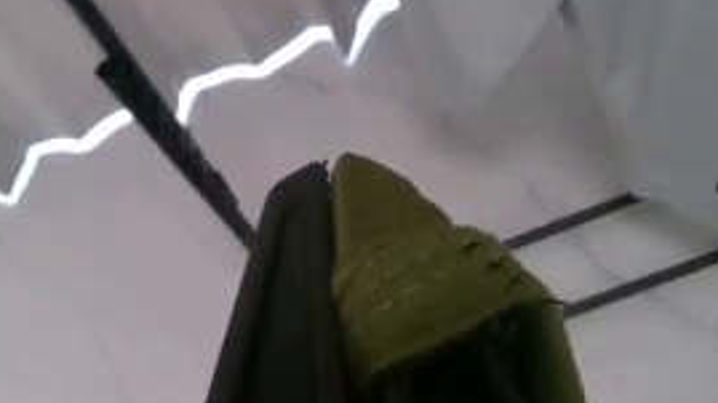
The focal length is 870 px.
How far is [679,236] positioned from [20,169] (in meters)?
1.290

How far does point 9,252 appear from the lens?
1.697 meters

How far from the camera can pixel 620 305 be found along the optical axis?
4.334ft

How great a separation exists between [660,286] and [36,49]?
1163 millimetres

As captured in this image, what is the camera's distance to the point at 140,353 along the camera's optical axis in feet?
4.914

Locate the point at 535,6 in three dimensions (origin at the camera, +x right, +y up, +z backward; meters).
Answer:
(0.180, 0.202, -0.926)

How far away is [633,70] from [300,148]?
773mm

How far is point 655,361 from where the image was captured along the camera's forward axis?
4.147 ft

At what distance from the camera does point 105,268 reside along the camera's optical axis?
161.5 centimetres

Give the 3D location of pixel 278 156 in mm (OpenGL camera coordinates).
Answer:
(-154, 84, -1629)

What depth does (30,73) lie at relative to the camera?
1624 mm

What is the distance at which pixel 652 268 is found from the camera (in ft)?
4.384

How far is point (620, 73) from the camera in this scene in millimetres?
988

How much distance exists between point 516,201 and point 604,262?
6.96 inches

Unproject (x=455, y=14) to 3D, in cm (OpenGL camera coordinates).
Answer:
(10.4, 20.7, -98.3)

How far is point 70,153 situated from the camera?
1.787 m

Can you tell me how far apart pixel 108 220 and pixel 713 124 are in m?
1.128

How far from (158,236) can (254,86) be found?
1.209ft

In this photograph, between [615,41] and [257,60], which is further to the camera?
[257,60]
